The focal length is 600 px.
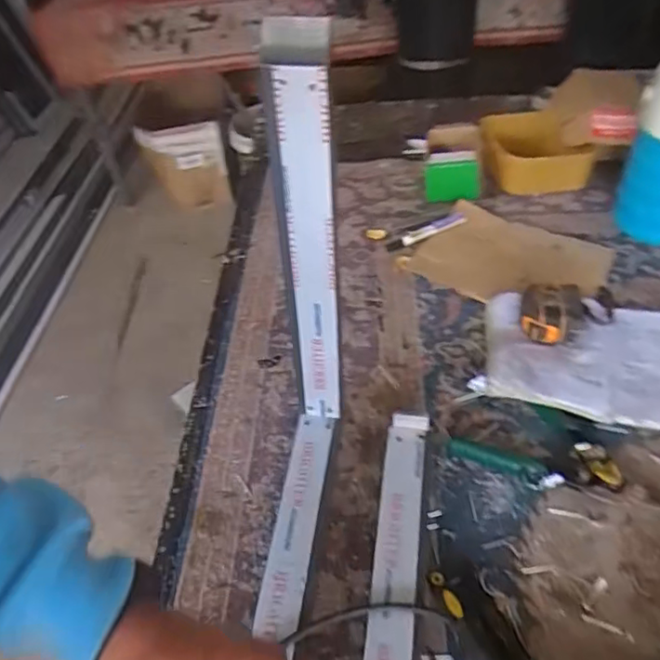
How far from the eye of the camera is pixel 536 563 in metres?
0.59

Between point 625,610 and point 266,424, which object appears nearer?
point 625,610

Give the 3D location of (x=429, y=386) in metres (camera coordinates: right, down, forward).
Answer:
(0.124, 0.070, 0.753)

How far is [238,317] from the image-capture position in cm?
85.6

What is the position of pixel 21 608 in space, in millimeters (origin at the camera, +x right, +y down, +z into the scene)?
(-182, 165, 358)

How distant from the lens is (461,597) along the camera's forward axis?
56.8 cm

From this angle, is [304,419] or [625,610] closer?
[625,610]

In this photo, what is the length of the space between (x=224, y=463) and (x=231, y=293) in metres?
0.32

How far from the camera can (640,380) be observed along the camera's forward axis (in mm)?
739

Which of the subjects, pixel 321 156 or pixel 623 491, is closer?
pixel 321 156

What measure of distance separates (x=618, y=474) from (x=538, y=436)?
0.09 meters

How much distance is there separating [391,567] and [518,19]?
1.77 meters

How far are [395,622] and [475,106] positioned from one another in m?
1.05

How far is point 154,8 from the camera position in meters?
1.87

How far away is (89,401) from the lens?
182.3cm

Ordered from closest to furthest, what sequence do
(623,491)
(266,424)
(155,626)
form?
(155,626)
(623,491)
(266,424)

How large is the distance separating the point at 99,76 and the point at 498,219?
80.12 inches

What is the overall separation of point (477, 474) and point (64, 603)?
0.44 meters

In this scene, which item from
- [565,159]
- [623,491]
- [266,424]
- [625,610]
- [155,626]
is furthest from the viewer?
[565,159]

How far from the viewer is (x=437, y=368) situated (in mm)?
776

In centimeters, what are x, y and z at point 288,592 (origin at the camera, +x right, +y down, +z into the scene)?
(-3.8, 24.4, 56.2)

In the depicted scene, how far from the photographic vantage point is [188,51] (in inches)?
74.51

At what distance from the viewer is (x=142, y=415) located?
1.72 meters
